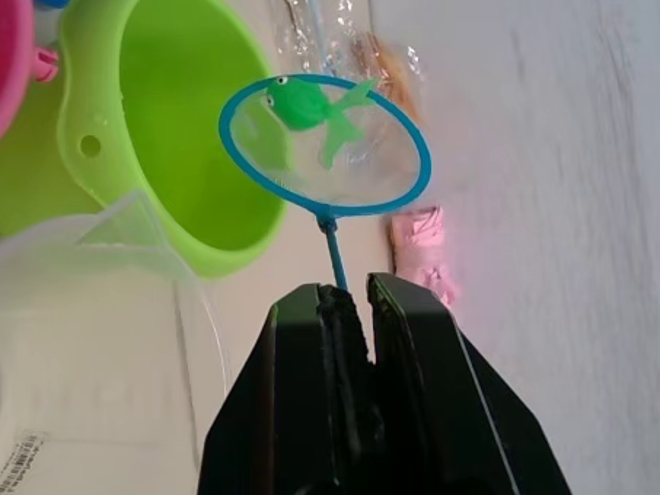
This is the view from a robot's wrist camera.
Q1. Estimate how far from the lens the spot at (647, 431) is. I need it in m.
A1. 0.573

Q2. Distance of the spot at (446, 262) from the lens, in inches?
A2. 25.0

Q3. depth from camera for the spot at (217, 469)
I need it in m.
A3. 0.061

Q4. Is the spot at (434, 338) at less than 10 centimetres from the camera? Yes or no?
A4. yes

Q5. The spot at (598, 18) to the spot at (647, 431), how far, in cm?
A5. 41.5

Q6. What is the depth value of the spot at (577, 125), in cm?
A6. 58.1

